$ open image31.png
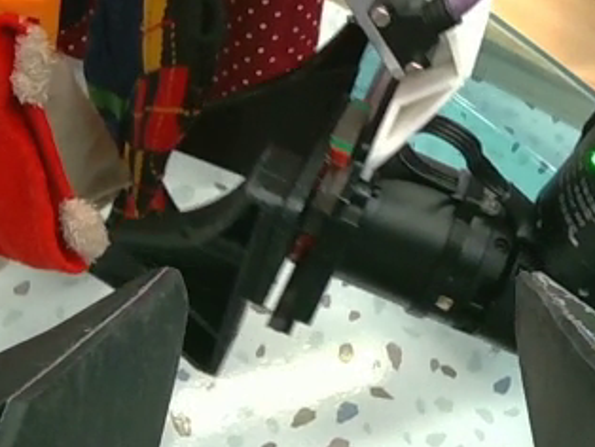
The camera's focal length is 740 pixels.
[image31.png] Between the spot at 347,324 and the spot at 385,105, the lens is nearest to the spot at 385,105.
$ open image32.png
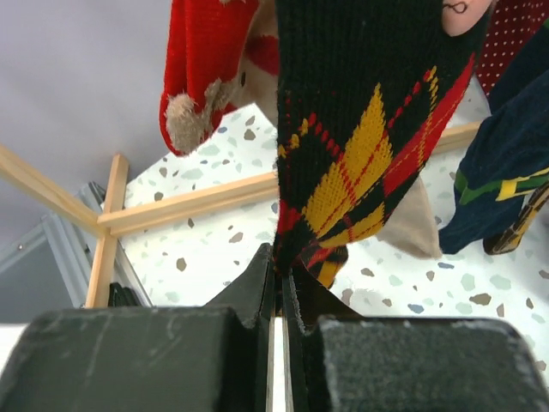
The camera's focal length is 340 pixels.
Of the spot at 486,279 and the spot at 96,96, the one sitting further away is the spot at 96,96.
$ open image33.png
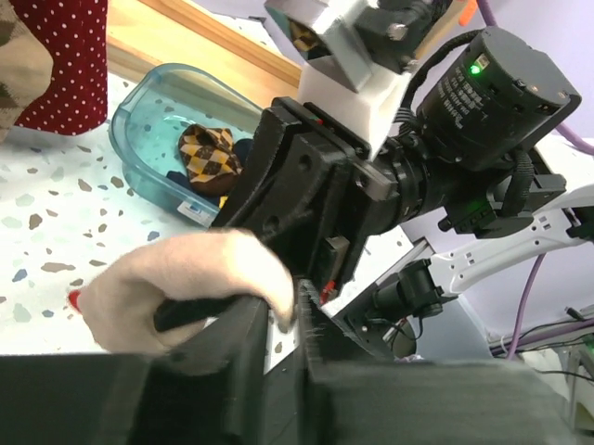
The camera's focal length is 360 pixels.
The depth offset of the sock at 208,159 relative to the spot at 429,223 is -32 cm.
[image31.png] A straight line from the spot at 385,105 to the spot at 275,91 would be 9 cm long.
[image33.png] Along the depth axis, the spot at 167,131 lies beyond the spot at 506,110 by 41 cm.
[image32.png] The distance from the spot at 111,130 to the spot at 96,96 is 6 cm.
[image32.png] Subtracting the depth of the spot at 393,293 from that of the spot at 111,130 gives 12 cm.
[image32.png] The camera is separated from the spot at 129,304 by 41 cm.
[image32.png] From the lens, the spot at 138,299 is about 42 cm away.
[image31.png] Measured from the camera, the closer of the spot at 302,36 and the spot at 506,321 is the spot at 506,321.
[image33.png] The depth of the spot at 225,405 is 6 cm.
